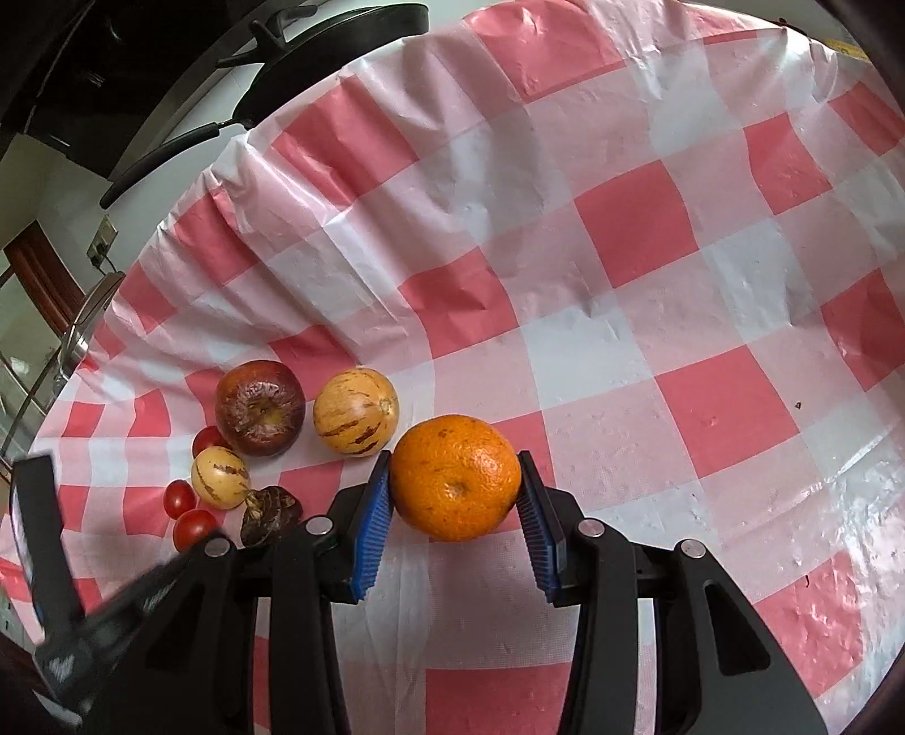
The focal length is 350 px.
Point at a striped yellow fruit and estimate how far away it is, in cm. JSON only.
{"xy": [356, 409], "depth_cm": 15.9}
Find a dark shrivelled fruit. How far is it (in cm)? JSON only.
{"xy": [270, 511], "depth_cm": 15.6}
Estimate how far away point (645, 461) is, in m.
0.120
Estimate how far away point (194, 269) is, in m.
0.168
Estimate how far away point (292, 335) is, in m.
0.214
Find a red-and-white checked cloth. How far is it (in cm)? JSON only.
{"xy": [622, 238], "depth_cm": 15.4}
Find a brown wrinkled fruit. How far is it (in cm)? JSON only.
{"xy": [259, 407], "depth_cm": 18.9}
